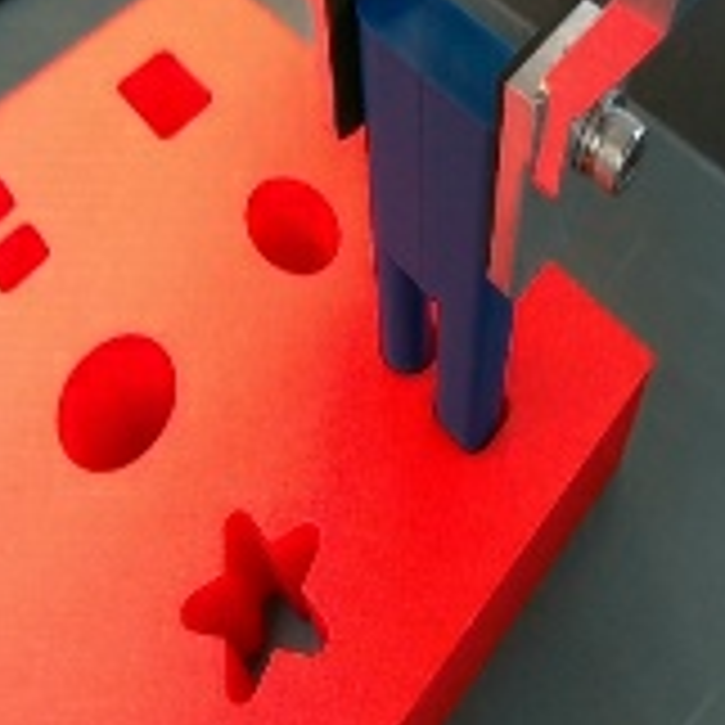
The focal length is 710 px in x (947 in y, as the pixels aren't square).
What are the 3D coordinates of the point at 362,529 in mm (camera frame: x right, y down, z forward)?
(0, 33, 187)

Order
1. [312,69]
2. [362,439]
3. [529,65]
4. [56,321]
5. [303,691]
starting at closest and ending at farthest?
[529,65]
[303,691]
[362,439]
[56,321]
[312,69]

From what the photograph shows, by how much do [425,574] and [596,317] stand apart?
0.078m

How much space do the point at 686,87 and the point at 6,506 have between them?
0.273m

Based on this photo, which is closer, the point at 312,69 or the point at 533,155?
the point at 533,155

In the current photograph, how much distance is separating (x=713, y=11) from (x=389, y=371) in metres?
0.175

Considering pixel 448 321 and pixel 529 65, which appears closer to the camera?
pixel 529 65

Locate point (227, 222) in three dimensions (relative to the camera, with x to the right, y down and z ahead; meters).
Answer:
(-0.044, -0.035, 0.234)

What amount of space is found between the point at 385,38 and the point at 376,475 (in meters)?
0.092

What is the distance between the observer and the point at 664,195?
0.282 metres

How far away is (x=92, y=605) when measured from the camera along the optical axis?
18.6 cm

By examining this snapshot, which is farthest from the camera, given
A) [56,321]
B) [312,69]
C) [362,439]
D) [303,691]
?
[312,69]

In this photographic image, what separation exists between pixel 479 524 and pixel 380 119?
0.278 feet

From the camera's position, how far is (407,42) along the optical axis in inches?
5.09

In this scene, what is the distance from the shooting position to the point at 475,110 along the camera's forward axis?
4.75 inches

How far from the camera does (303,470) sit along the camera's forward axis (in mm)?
195

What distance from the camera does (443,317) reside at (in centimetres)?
16.6

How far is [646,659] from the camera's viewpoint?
0.211m

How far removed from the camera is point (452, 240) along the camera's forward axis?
5.73 inches

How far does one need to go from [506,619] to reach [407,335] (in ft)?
0.234

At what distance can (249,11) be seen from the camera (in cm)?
28.0

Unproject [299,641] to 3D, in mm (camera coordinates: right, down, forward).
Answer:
(-19, 65, 222)

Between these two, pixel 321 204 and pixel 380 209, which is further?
pixel 321 204
